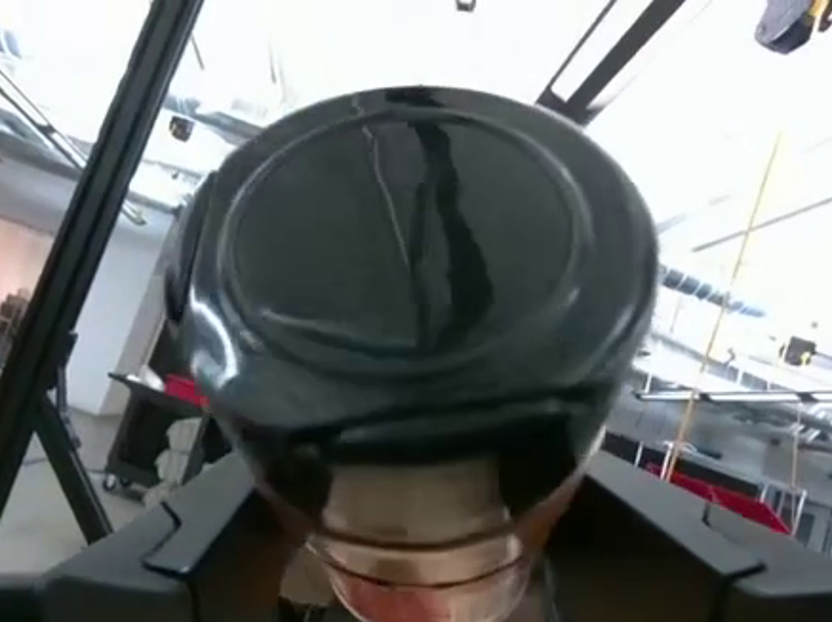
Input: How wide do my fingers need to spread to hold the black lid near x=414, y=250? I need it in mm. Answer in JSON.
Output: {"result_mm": 51}
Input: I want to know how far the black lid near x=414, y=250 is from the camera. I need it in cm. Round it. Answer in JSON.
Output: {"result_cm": 7}
